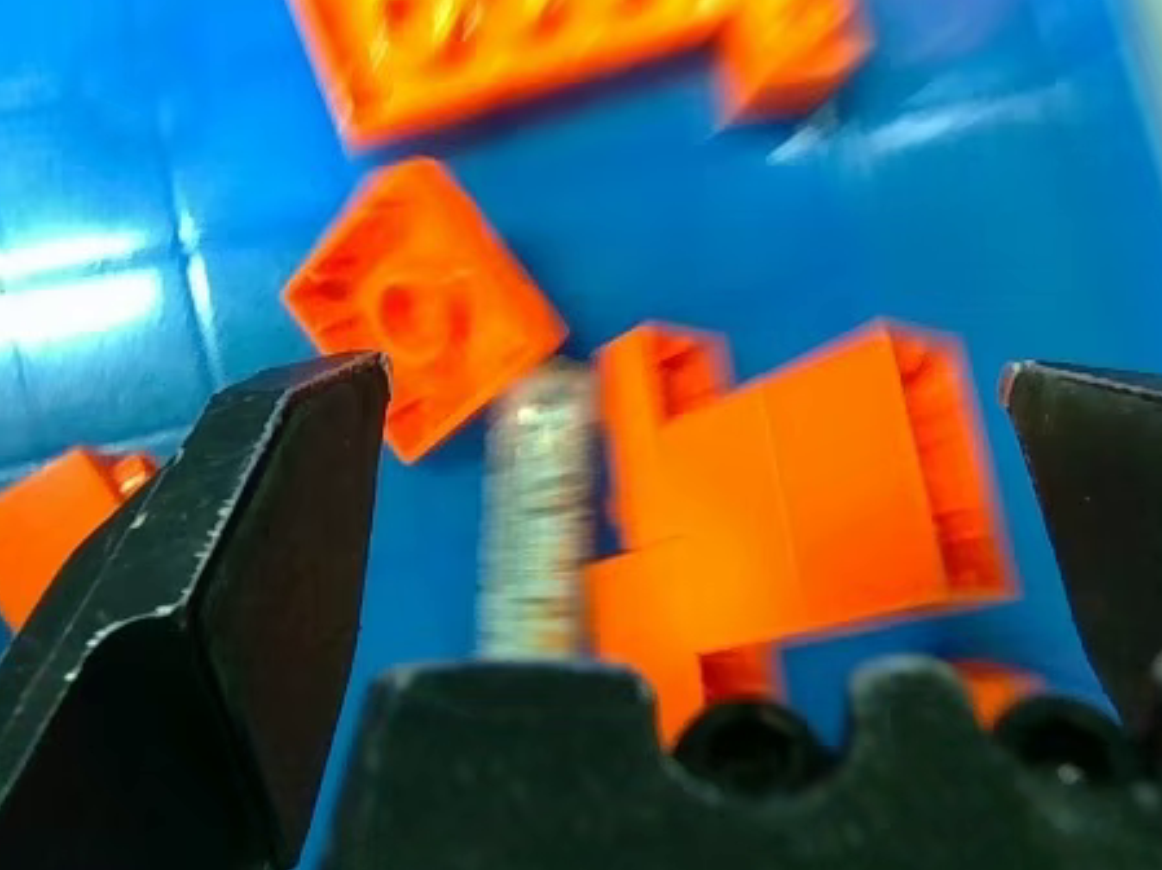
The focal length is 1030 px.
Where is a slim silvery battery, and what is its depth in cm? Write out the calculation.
Pixel: (539, 508)
Opposite edges: (481, 506), (595, 511)
Apparent span = sqrt((595 - 481)^2 + (511 - 506)^2) = 114 px
Real span ≈ 1.7 cm
Distance from the camera = focal length * real span / apparent span = 1030 * 1.7 / 114 = 15.4 cm
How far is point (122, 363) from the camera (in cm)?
14.8
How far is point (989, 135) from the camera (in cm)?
17.0
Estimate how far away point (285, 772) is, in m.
0.07
